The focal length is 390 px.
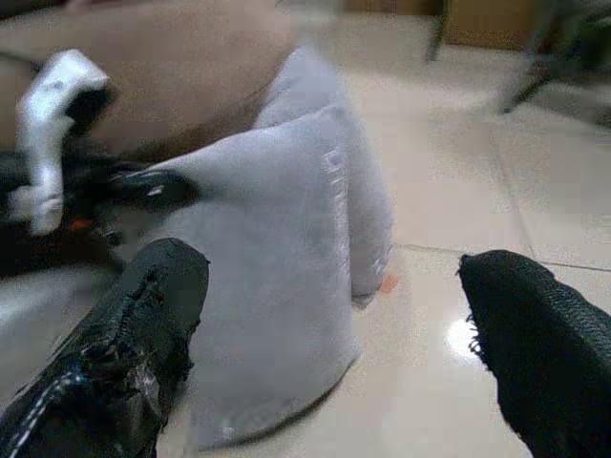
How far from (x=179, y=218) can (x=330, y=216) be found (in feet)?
0.576

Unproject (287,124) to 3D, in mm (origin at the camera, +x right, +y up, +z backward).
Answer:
(-21, 117, -453)

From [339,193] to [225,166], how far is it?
151 mm

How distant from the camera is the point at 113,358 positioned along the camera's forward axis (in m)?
0.061

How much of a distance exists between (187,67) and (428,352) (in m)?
0.547

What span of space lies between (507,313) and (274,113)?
42.0 cm

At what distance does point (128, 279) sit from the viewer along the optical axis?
75 millimetres

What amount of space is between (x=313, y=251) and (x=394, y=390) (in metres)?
0.277

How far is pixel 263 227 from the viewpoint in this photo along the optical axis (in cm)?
41.8

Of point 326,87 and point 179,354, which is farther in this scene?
point 326,87

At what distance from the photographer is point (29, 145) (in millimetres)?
300

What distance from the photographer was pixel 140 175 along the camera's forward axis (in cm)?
34.2

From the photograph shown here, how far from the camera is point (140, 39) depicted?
47.2 cm

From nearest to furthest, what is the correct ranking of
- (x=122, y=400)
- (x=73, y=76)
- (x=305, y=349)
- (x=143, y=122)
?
(x=122, y=400) → (x=73, y=76) → (x=143, y=122) → (x=305, y=349)

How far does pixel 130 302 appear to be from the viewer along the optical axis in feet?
0.229

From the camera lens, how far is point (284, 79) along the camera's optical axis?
0.515 metres

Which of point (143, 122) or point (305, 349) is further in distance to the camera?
point (305, 349)

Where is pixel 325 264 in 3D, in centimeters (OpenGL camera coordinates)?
(2.4, -4.9, -48.2)

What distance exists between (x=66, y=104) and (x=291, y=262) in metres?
0.264

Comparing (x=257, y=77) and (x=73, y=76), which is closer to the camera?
(x=73, y=76)

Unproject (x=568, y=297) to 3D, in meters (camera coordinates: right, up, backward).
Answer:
(0.047, -0.013, -0.070)

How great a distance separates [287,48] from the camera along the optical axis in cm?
58.9

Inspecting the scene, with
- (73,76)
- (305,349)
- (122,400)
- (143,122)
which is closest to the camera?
(122,400)
